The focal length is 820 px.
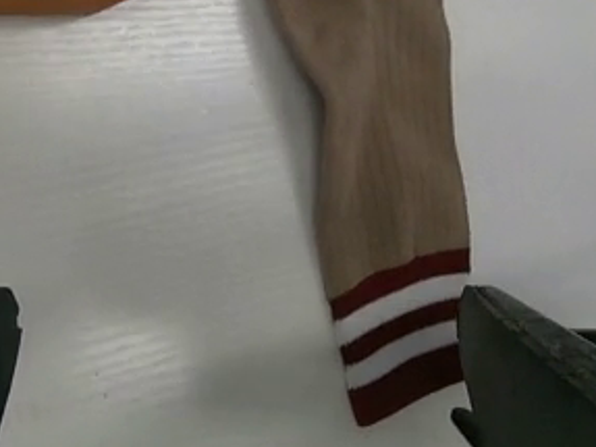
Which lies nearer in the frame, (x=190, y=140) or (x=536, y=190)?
(x=190, y=140)

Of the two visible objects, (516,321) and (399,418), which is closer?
(516,321)

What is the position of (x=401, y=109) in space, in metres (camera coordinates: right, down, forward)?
(0.043, -0.047, 0.337)

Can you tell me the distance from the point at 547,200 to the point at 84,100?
0.730 ft

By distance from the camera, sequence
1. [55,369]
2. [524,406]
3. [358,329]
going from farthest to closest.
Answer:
1. [358,329]
2. [55,369]
3. [524,406]

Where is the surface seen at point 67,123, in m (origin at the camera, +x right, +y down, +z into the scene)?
(-0.078, -0.034, 0.271)

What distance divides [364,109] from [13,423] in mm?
175

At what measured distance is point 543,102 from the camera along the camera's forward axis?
379 millimetres

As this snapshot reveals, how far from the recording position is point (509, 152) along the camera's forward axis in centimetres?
37.2

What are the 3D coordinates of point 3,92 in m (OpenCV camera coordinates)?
(-0.096, -0.043, 0.260)

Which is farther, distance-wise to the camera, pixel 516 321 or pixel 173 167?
pixel 173 167

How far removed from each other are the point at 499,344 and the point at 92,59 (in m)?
0.192

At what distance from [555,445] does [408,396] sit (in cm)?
25.0

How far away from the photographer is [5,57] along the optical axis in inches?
10.20

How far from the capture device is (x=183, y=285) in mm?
298

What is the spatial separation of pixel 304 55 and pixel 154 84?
0.057 meters

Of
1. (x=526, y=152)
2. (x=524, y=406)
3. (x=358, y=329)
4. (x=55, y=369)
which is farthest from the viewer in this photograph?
(x=526, y=152)

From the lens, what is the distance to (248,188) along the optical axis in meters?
0.308

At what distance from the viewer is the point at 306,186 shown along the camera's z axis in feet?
1.049

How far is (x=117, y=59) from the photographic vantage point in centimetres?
27.7

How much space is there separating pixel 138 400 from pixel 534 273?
0.646 feet

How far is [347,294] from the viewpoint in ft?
1.086

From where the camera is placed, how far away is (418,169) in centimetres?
34.0
